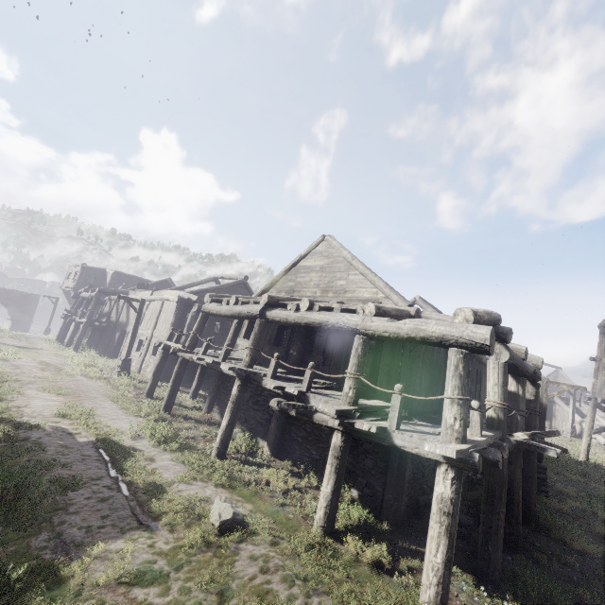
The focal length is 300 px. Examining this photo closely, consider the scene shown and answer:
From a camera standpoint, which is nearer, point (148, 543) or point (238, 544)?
point (148, 543)

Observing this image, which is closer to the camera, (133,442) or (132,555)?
(132,555)

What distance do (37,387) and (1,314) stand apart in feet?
283

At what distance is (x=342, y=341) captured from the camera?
1087 centimetres

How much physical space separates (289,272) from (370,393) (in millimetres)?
7122

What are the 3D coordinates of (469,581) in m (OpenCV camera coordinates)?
(3.38, 5.66, 6.13)

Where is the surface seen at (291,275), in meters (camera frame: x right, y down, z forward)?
(-0.51, -1.27, 14.26)

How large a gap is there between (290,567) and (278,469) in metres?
4.73

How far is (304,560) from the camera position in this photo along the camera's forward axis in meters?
5.48

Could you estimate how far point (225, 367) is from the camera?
9.68 meters

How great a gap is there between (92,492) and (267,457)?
17.7 feet

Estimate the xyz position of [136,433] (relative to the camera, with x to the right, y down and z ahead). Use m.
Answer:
(-5.32, 4.20, 9.70)

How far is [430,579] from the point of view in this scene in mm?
5027

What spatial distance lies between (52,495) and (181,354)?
7615mm

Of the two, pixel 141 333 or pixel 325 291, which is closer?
pixel 325 291

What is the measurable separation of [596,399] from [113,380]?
31.4m

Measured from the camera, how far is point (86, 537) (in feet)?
16.4

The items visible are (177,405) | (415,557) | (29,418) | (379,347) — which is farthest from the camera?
(177,405)

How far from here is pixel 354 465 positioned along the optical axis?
8984mm

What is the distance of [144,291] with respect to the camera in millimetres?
24578

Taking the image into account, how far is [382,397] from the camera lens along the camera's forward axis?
9039mm

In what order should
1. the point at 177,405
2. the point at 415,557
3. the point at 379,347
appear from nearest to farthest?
the point at 415,557 < the point at 379,347 < the point at 177,405

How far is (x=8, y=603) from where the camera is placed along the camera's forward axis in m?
3.66
